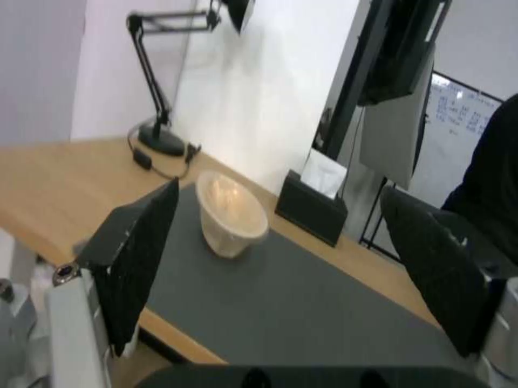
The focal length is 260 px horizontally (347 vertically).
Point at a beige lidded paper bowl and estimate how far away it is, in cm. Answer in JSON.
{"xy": [231, 213], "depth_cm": 57.4}
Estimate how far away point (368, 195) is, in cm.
293.4
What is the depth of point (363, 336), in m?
0.48
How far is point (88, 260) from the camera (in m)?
0.08
